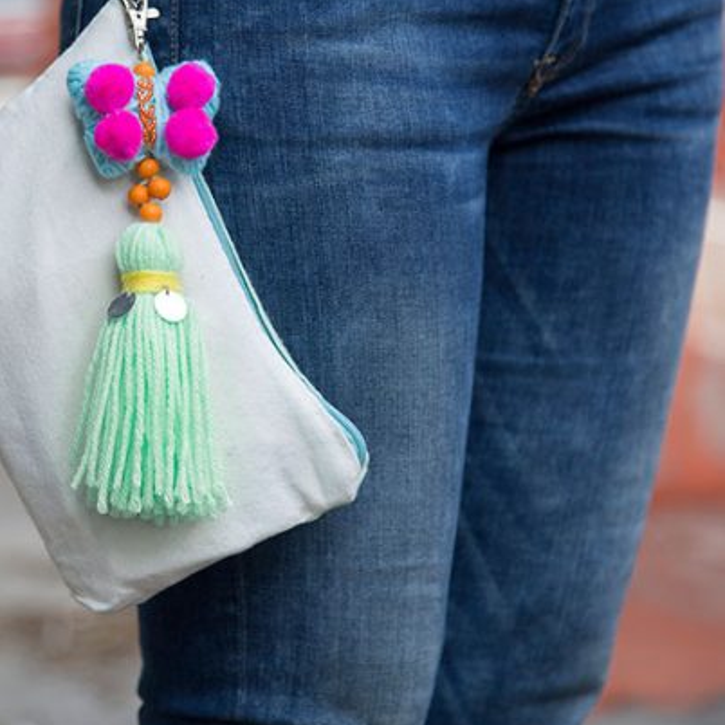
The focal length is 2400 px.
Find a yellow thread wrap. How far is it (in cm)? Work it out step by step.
Location: (150, 282)
Opposite edges: (121, 282), (179, 282)
Size in the image = 179 - 121 = 58 px
Physical size ≈ 2.5 cm
Distance = focal length × physical size / size in the image = 2400 × 2.5 / 58 = 103.4 cm
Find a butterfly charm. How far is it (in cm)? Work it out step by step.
Location: (145, 114)
Opposite edges: (74, 107), (211, 121)
Size in the image = √((211 - 74)² + (121 - 107)²) = 138 px
Physical size ≈ 5.9 cm
Distance = focal length × physical size / size in the image = 2400 × 5.9 / 138 = 102.6 cm
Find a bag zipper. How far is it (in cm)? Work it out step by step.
Location: (269, 325)
Opposite edges: (193, 177), (363, 469)
Size in the image = √((363 - 193)² + (469 - 177)²) = 338 px
Physical size ≈ 14.6 cm
Distance = focal length × physical size / size in the image = 2400 × 14.6 / 338 = 103.7 cm
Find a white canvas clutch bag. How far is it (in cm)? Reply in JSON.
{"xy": [45, 323], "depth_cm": 104.1}
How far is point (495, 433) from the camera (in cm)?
121.1
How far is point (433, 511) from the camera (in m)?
1.09
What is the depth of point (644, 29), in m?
1.16
